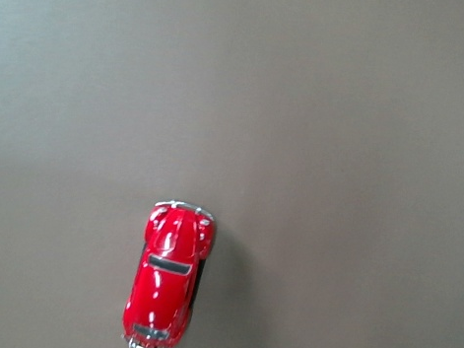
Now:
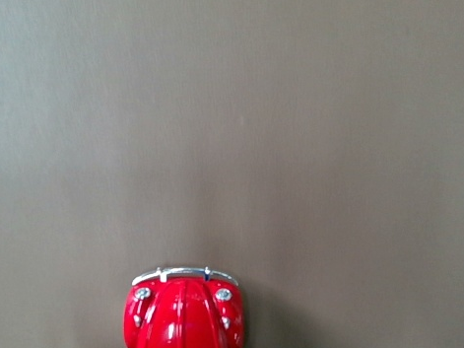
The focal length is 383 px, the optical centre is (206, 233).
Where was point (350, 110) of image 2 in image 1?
[300, 202]
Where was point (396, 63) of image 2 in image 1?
[331, 184]
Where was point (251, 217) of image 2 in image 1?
[232, 242]
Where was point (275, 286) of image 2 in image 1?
[234, 282]
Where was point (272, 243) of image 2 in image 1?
[239, 259]
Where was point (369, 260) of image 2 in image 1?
[288, 283]
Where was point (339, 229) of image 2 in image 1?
[277, 262]
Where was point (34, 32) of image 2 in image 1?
[146, 109]
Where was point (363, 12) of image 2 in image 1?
[322, 153]
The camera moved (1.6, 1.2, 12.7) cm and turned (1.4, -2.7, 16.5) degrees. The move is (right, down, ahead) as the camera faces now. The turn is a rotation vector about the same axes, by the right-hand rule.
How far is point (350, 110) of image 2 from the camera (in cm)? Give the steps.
In image 1: (300, 202)
Lens distortion: small
Corrected for the turn = (300, 202) rotated by (-1.4, 2.7, -16.5) degrees = (307, 183)
Parallax in y = 183 - 110 = 73 px
Pixels from centre = 183 - 233 = -50 px
Depth = (focal length * move down - pixels from centre * move ahead) / parallax = (383 * 1.2 - (-50) * 12.7) / 73 = (459.6 - (-635)) / 73 = 1094.6 / 73 = 15.0 cm
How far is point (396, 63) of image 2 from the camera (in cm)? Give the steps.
In image 1: (331, 184)
Lens distortion: small
Corrected for the turn = (331, 184) rotated by (-1.4, 2.7, -16.5) degrees = (332, 156)
Parallax in y = 156 - 63 = 93 px
Pixels from centre = 156 - 233 = -77 px
Depth = (focal length * move down - pixels from centre * move ahead) / parallax = (383 * 1.2 - (-77) * 12.7) / 93 = (459.6 - (-977.9)) / 93 = 1437.5 / 93 = 15.5 cm
